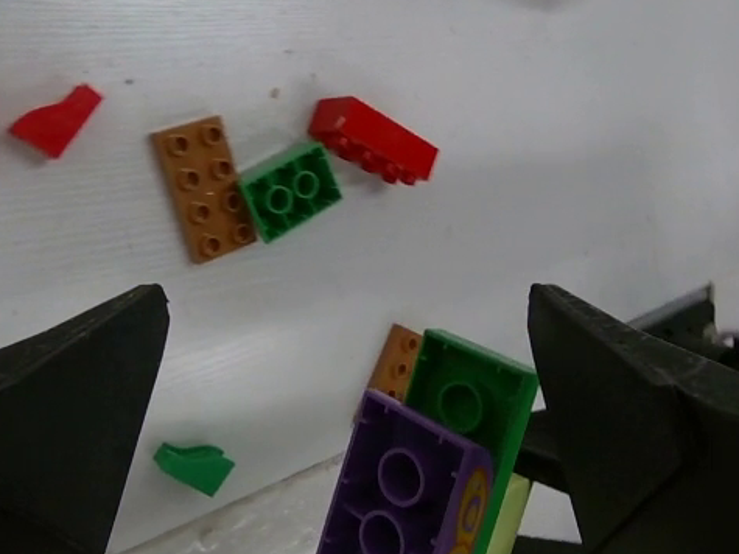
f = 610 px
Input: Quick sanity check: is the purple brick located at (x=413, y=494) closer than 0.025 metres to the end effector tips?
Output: no
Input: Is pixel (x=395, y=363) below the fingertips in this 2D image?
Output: yes
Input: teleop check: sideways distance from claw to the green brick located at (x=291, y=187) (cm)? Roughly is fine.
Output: left 3
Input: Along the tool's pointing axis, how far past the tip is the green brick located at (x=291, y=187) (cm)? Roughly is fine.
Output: 12
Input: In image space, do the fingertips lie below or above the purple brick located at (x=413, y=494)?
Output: above
